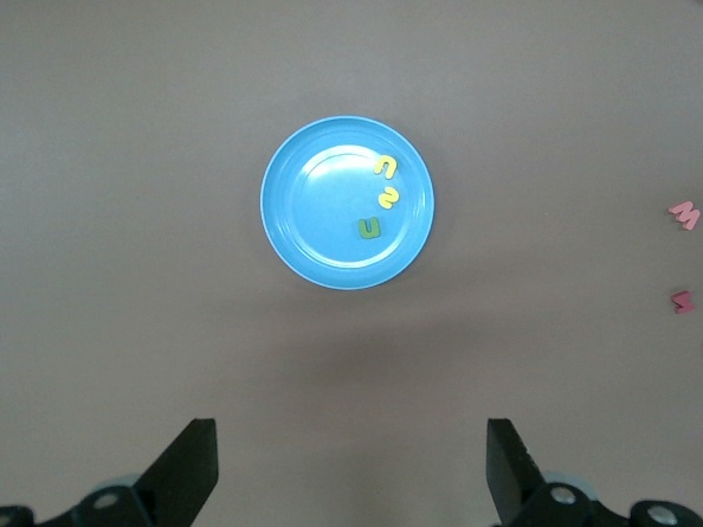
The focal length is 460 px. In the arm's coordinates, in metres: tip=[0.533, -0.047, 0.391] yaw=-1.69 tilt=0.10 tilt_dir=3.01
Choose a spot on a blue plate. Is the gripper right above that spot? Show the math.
Blue plate: at (318, 203)
Spot straight below the gripper: (373, 245)
Offset right in the image ≈ -0.063 m
Offset up in the image ≈ 0.051 m
Image right, in the arm's axes = (cos(yaw), sin(yaw)) = (cos(-1.69), sin(-1.69)) = (-0.119, -0.993)
Image up, in the arm's axes = (-sin(yaw), cos(yaw)) = (0.993, -0.119)
Move = offset right × image right + offset up × image up = -0.063 × (-0.119, -0.993) + 0.051 × (0.993, -0.119) = (0.058, 0.056) m
New position = tip + move = (0.533, -0.047) + (0.058, 0.056) = (0.591, 0.009) m
Distance to move = √(0.058² + 0.056²) = 0.081 m
Lined up (within 0.02 m)? 0.081 ≥ 0.02, so no
